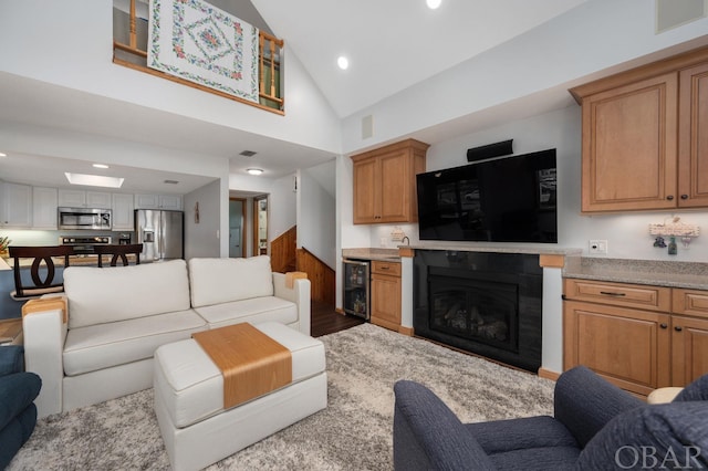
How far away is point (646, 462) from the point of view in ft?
1.26

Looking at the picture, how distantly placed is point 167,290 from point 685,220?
4326 millimetres

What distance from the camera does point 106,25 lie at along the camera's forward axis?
2449 millimetres

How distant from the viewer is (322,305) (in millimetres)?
4816

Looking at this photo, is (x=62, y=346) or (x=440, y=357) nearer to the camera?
(x=62, y=346)

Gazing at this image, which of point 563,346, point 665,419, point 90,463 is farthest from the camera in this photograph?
point 563,346

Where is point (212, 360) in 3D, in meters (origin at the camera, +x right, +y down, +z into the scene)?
(-0.78, 0.70, 1.58)

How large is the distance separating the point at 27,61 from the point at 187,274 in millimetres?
2004

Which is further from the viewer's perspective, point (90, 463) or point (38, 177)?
point (38, 177)

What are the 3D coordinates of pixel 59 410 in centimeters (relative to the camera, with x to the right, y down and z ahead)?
(-188, 112, 181)

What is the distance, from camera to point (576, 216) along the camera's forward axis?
2.66m

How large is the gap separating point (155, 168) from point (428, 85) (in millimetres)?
3650

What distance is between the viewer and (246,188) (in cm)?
581

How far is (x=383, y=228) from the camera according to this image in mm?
4438

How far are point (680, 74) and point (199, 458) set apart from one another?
3737 mm

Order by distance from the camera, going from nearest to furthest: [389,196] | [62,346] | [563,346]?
[62,346] < [563,346] < [389,196]

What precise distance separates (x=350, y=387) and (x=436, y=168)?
9.26ft

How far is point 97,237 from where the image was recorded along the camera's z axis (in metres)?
5.65

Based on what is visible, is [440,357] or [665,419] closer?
[665,419]

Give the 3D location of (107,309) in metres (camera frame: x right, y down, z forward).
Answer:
(-1.98, 0.59, 2.29)

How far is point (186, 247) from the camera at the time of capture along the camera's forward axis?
20.2ft

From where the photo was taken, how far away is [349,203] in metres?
4.41

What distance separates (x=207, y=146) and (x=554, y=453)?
440cm
